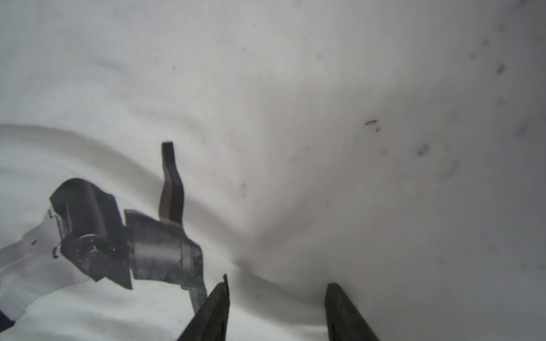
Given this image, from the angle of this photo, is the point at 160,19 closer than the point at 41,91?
Yes

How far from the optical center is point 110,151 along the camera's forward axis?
10.8 centimetres

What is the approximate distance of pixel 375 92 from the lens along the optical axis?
7.6 centimetres

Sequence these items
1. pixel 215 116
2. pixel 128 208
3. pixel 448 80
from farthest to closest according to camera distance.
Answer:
pixel 128 208 → pixel 215 116 → pixel 448 80

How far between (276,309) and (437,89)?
10.9 cm

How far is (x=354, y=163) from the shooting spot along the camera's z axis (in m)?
0.082

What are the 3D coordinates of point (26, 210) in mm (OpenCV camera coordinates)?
(-148, 22, 127)

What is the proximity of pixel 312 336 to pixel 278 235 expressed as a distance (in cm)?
5.0

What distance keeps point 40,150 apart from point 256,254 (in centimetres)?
12.9

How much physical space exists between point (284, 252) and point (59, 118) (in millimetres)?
132

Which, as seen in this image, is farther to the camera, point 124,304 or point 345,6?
point 124,304

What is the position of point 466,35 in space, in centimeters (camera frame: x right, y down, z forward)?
(6.2, -4.1, 6.7)

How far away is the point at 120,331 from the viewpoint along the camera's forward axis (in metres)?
0.130

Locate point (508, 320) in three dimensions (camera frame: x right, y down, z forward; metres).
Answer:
(0.089, 0.053, 0.078)

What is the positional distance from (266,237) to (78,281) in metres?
0.126

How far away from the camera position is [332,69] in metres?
0.078

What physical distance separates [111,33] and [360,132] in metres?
0.116

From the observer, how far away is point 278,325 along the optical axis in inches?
4.03

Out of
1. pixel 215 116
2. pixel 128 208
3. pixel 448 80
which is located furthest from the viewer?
pixel 128 208

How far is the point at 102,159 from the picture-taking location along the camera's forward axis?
4.32 inches

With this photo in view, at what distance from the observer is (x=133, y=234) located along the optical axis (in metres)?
0.114

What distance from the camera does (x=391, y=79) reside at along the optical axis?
0.074m

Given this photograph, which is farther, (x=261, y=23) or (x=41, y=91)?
(x=41, y=91)
